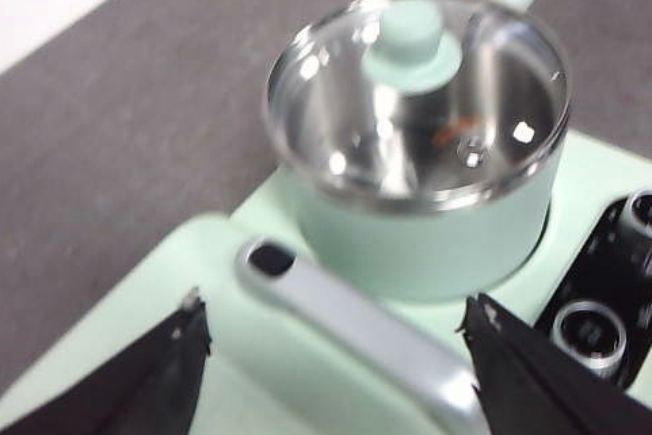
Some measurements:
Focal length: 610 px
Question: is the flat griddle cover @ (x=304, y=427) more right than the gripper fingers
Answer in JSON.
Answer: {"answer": false}

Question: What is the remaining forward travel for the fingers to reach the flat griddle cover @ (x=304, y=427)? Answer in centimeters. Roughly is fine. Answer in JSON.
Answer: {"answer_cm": 10}

